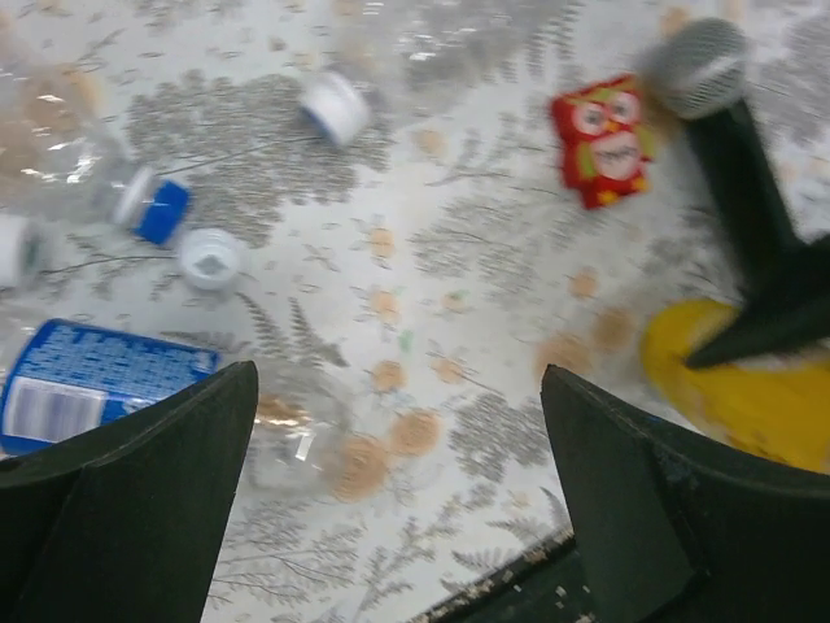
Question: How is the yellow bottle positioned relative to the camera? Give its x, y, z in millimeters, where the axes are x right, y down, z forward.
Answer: (156, 39, 217)

